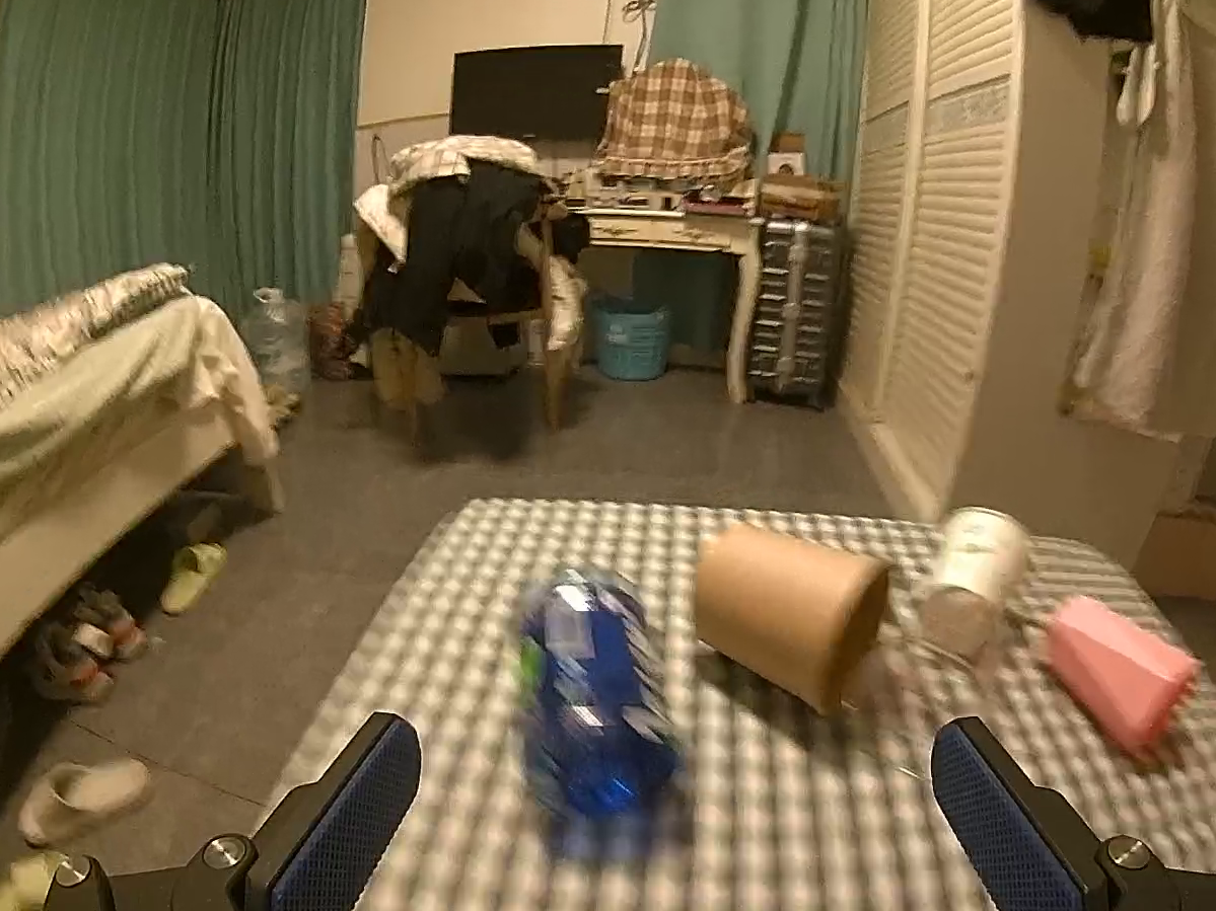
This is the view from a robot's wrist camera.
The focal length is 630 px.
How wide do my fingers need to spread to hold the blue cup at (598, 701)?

5.4 cm

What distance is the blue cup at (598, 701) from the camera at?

24.1 cm

